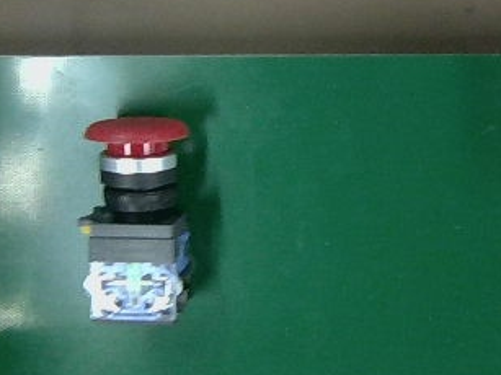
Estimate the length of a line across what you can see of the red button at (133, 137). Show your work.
Physical size: about 3.8 cm
Opposite edges: (85, 137), (186, 137)
Size in pixels = 186 - 85 = 101 px
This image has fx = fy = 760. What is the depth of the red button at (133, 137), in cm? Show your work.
Depth = focal length * physical size / size in pixels = 760 * 3.8 / 101 = 28.6 cm
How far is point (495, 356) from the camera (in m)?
0.324
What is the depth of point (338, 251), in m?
0.321
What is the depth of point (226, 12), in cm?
38.2
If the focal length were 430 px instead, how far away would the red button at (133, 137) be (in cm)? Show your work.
Depth = focal length * physical size / size in pixels = 430 * 3.8 / 101 = 16.2 cm
